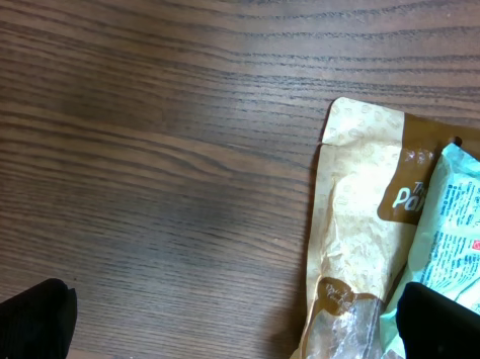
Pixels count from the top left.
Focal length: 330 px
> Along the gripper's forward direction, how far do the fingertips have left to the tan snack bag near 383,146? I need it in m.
0.107
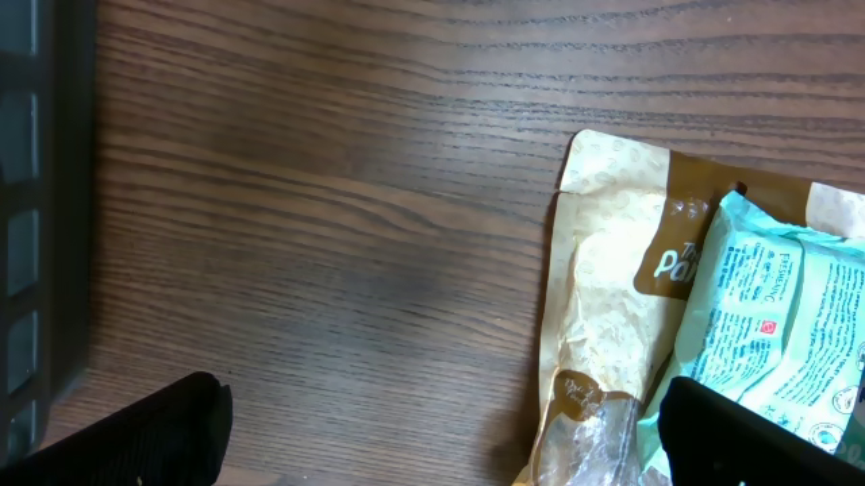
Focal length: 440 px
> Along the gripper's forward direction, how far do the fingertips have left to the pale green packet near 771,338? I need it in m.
0.070
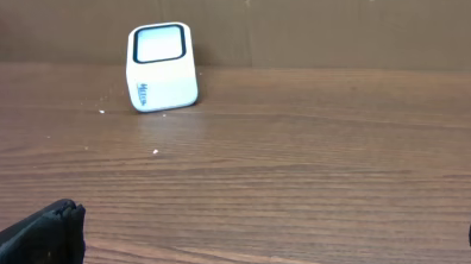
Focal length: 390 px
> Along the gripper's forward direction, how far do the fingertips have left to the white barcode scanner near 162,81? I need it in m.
0.391
